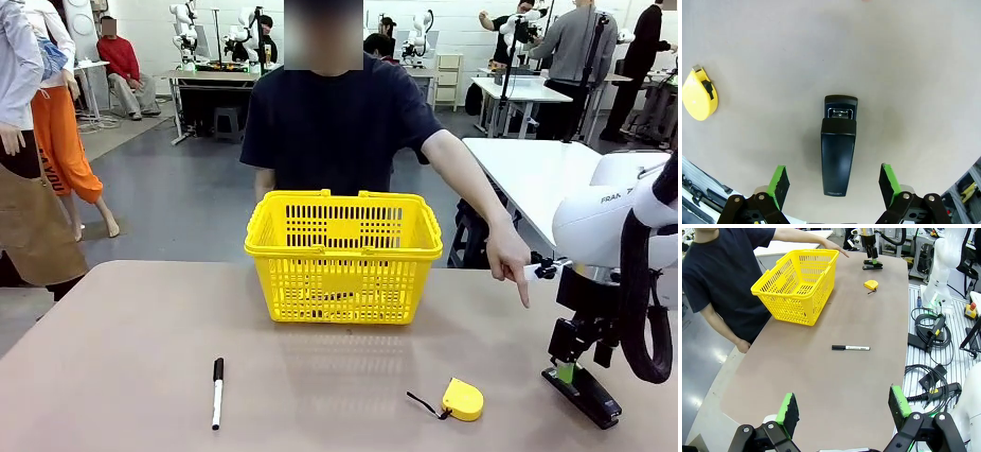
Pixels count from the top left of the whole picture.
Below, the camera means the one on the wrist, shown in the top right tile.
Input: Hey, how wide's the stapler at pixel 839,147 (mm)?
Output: 26 mm
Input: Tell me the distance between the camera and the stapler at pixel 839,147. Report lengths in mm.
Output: 131 mm
